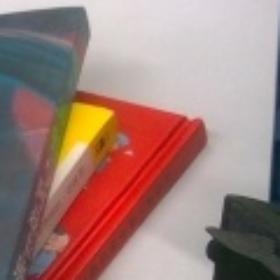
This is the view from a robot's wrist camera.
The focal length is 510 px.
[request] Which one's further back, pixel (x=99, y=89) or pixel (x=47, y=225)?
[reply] Pixel (x=99, y=89)
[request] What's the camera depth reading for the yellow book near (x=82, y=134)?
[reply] 192 mm
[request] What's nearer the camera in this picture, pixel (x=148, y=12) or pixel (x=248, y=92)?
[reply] Pixel (x=248, y=92)
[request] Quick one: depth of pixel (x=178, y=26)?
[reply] 288 mm
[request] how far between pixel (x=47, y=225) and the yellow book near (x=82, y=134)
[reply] 38 mm
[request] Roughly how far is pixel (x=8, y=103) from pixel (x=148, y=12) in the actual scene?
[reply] 143 mm
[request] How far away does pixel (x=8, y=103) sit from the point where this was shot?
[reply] 184 mm
